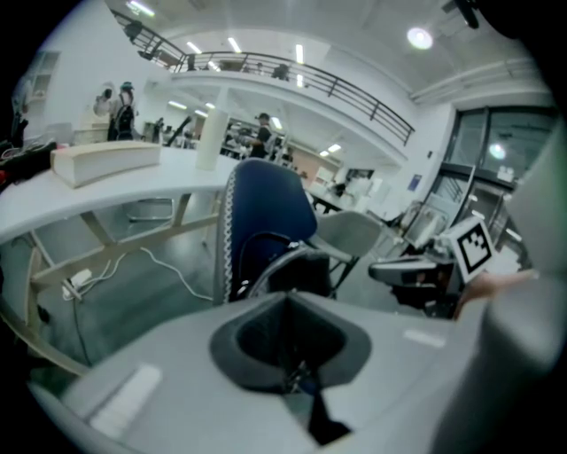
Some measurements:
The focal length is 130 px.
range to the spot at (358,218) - 0.62 meters
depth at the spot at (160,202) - 1.24 meters
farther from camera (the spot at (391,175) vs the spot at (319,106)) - The spot at (391,175)
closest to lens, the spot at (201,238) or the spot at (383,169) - The spot at (201,238)
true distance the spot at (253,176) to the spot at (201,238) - 1.11 meters
